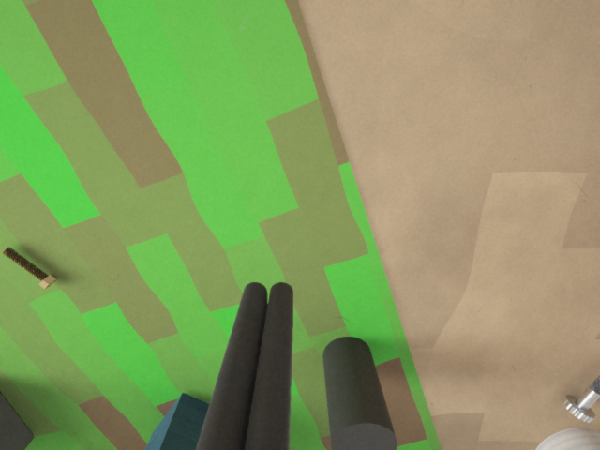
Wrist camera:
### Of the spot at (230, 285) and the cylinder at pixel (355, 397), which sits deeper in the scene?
Of the spot at (230, 285) and the cylinder at pixel (355, 397), the more distant from the viewpoint is the spot at (230, 285).

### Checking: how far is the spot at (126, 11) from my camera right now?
Looking through the camera, the spot at (126, 11) is about 4.3 inches away.

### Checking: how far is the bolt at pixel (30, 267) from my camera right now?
In this image, the depth of the bolt at pixel (30, 267) is roughly 5.6 inches.

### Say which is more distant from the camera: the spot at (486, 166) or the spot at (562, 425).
Depth comparison of the spot at (486, 166) and the spot at (562, 425): the farther is the spot at (562, 425).

